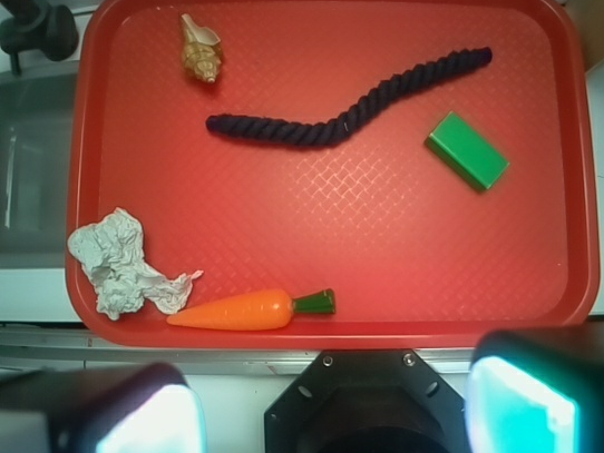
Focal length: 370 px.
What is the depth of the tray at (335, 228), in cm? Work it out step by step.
Physical size ~ 41.0 cm
Opposite edges: (71, 166), (593, 166)
Apparent size = 593 - 71 = 522 px
Depth = focal length * physical size / apparent size = 370 * 41.0 / 522 = 29.1 cm
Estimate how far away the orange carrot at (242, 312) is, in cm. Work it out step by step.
Physical size ~ 12.6 cm
Opposite edges: (167, 321), (334, 302)
Apparent size = sqrt((334 - 167)**2 + (321 - 302)**2) = 168 px
Depth = focal length * physical size / apparent size = 370 * 12.6 / 168 = 27.8 cm
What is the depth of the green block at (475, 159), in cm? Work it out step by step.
Physical size ~ 6.1 cm
Opposite edges: (438, 125), (497, 179)
Apparent size = sqrt((497 - 438)**2 + (179 - 125)**2) = 80 px
Depth = focal length * physical size / apparent size = 370 * 6.1 / 80 = 28.2 cm
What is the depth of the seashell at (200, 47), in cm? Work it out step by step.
Physical size ~ 2.7 cm
Opposite edges: (183, 48), (219, 47)
Apparent size = sqrt((219 - 183)**2 + (48 - 47)**2) = 36 px
Depth = focal length * physical size / apparent size = 370 * 2.7 / 36 = 27.8 cm
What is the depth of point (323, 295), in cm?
26.5
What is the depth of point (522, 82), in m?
0.294
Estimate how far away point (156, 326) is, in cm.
27.3
